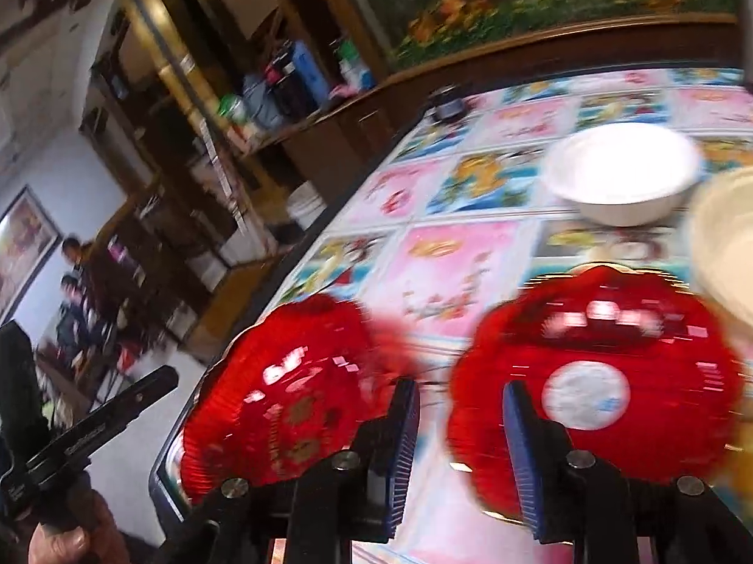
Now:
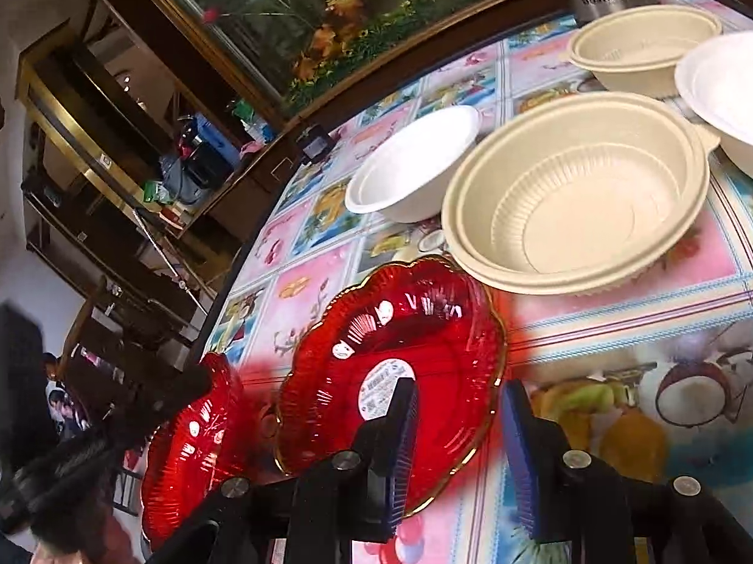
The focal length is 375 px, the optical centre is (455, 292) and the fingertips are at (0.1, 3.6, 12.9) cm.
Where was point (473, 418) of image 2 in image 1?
[711, 441]
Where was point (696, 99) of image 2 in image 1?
out of view
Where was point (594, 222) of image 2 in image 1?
out of view
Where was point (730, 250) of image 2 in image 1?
out of view
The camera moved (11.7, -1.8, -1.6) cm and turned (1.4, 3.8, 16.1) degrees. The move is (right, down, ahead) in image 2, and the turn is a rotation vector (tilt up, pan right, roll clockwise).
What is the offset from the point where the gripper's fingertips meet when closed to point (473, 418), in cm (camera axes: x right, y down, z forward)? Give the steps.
In image 1: (711, 441)
Lens distortion: too large to triangulate
Depth ≈ 16.4 cm
Right of the camera ≈ 0.8 cm
Down from the camera ≈ 5.7 cm
Offset = (right, down, depth) - fingertips = (0.8, 5.7, 16.4) - (0.1, 3.6, 12.9) = (0.7, 2.1, 3.5) cm
Between the fingers? no
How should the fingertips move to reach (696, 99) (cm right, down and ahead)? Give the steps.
In image 1: out of view, so can't triangulate
Depth ≈ 15.0 cm
Right of the camera ≈ 12.8 cm
Down from the camera ≈ -10.3 cm
Offset = (right, down, depth) - fingertips = (12.8, -10.3, 15.0) - (0.1, 3.6, 12.9) = (12.7, -13.9, 2.1) cm
Between the fingers? no
